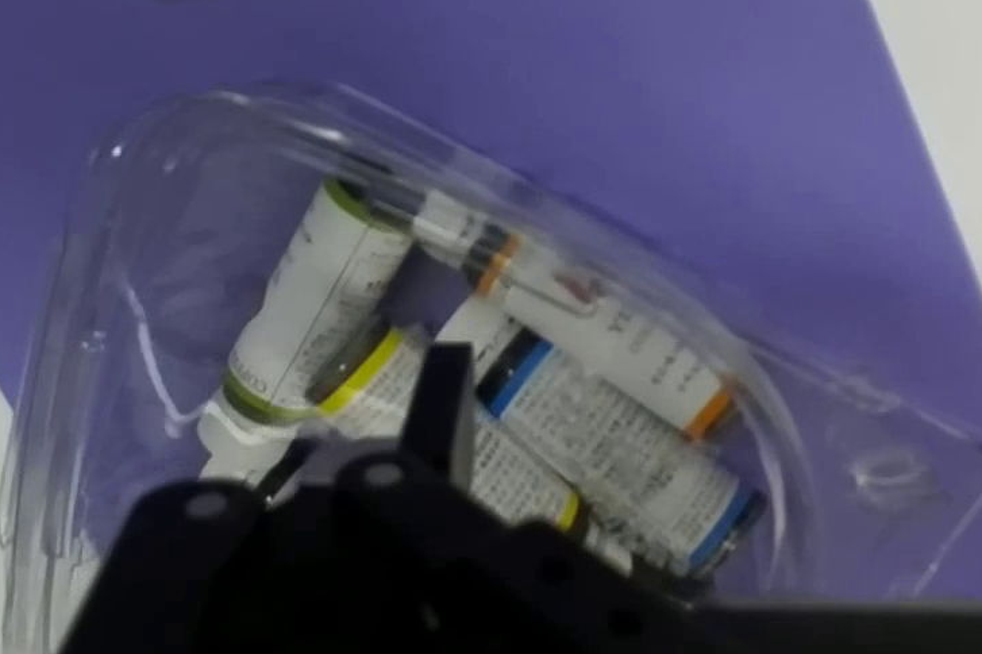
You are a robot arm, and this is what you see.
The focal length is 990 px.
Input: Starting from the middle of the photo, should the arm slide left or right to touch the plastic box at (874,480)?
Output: right
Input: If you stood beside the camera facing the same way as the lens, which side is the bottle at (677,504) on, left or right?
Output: right
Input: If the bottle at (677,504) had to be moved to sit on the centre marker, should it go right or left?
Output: left
